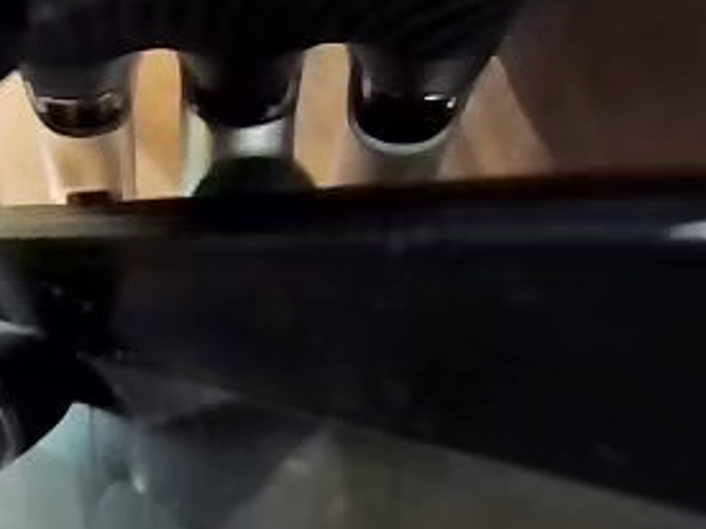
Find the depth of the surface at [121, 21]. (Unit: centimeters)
Approximately 9.1 centimeters.

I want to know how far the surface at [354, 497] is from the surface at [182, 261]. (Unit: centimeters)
approx 4.1 centimeters

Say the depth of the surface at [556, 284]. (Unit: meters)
Its depth is about 0.081 meters.

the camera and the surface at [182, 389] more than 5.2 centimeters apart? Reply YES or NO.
YES

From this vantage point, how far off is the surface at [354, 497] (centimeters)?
About 11.2 centimeters.

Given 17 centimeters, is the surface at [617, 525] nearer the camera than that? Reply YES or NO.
YES

